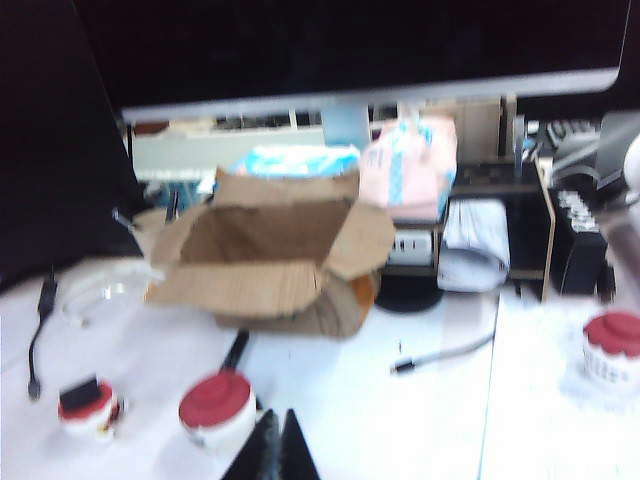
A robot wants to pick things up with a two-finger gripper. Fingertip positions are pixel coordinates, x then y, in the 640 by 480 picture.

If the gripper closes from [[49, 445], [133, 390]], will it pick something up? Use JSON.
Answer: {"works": true}

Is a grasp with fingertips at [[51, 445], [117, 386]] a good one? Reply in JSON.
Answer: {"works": true}

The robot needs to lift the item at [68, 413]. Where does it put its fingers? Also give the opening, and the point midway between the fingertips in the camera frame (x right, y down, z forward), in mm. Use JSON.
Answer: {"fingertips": [[57, 439], [129, 396]], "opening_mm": 73, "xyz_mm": [-234, 181, 463]}

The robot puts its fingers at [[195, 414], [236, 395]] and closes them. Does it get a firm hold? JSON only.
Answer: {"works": false, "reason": "too_narrow"}

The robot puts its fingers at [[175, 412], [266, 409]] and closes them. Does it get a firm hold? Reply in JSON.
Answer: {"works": true}

